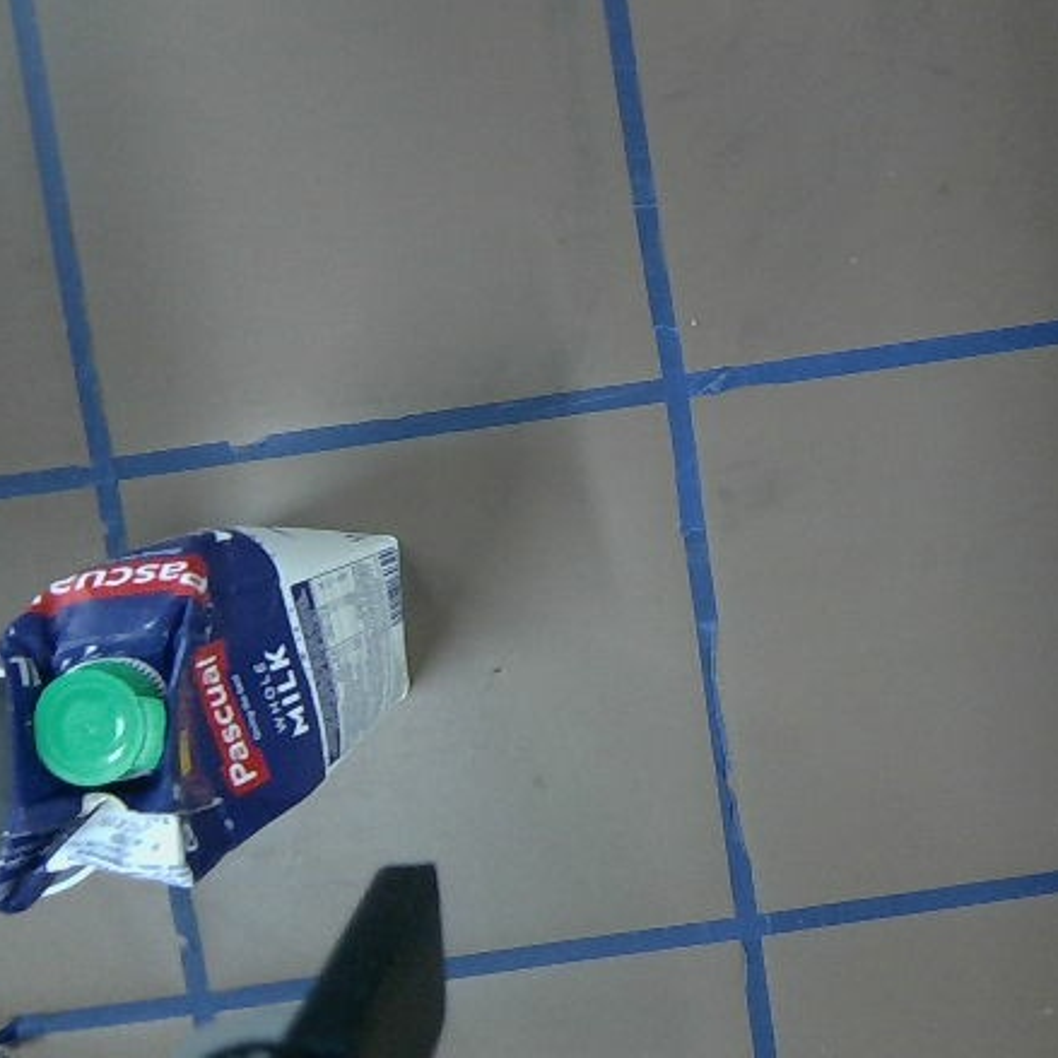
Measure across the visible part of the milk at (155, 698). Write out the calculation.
Real span ≈ 9.3 cm
Endpoints: (135, 555), (182, 887)
Span in pixels = √((182 - 135)² + (887 - 555)²) = 335 px
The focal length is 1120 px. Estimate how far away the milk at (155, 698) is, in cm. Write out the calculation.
Depth = focal length · real span / span in pixels = 1120 · 9.3 / 335 = 31.1 cm
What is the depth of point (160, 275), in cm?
46.9
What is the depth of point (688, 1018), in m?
0.498
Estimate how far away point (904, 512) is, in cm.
48.2
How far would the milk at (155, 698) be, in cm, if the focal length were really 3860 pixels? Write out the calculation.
Depth = focal length · real span / span in pixels = 3860 · 9.3 / 335 = 107.2 cm
